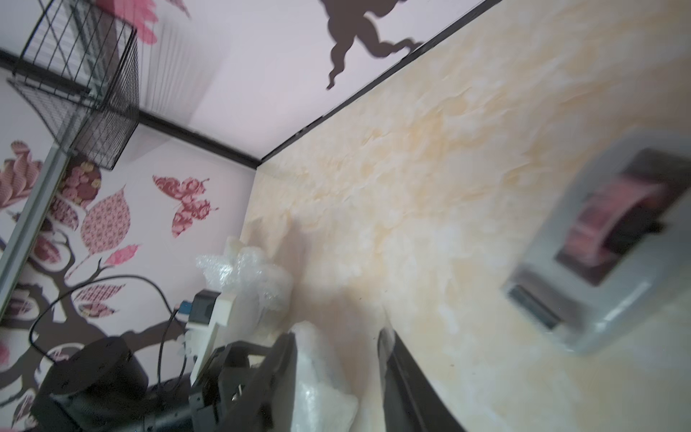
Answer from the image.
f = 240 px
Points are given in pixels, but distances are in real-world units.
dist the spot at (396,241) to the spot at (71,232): 0.787 metres
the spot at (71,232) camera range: 0.594 metres
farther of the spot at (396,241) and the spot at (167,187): The spot at (167,187)
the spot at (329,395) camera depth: 0.248 metres
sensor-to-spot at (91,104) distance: 0.543 metres
